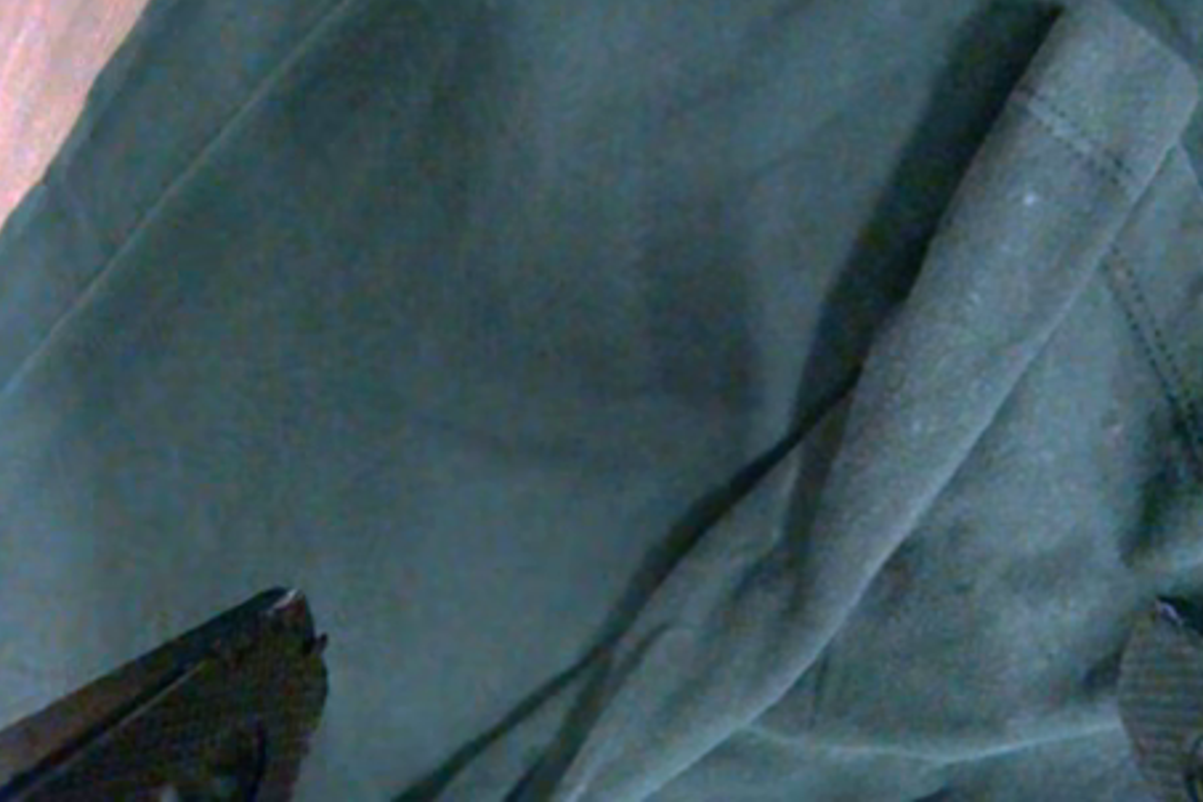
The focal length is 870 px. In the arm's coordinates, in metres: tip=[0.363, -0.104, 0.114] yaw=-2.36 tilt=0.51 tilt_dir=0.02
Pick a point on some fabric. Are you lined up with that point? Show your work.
Fabric: at (744, 272)
Spot straight below the gripper: (901, 444)
Offset right in the image ≈ -0.044 m
Offset up in the image ≈ 0.037 m
Image right, in the arm's axes = (cos(yaw), sin(yaw)) = (cos(-2.36), sin(-2.36)) = (-0.710, -0.704)
Image up, in the arm's axes = (-sin(yaw), cos(yaw)) = (0.704, -0.710)
Move = offset right × image right + offset up × image up = -0.044 × (-0.710, -0.704) + 0.037 × (0.704, -0.710) = (0.057, 0.005) m
Target = tip + move = (0.363, -0.104) + (0.057, 0.005) = (0.420, -0.099) m
Length of the move = √(0.057² + 0.005²) = 0.057 m
Lined up (within 0.02 m)? 0.057 ≥ 0.02, so no
